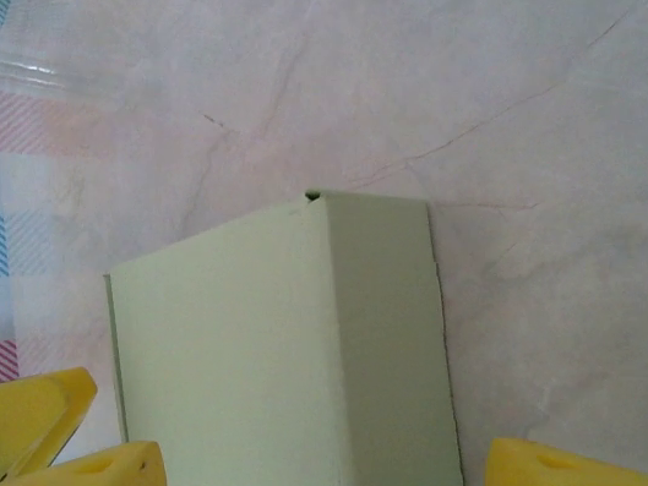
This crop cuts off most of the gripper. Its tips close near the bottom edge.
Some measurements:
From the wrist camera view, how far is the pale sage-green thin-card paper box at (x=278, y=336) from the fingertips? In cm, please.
3.9

